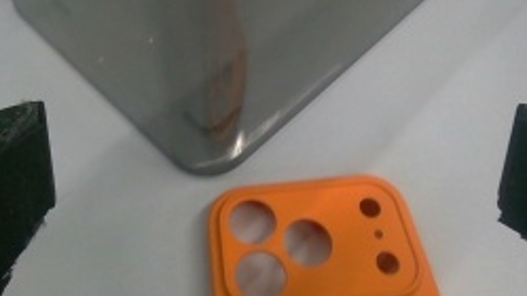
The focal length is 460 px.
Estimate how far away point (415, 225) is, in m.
0.17
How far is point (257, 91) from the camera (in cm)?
15.9
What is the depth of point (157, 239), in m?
0.17
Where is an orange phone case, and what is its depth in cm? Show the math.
Location: (354, 294)
Opposite edges: (212, 258), (426, 258)
Apparent span = 426 - 212 = 214 px
True span ≈ 7.2 cm
Depth = focal length · true span / apparent span = 460 · 7.2 / 214 = 15.5 cm
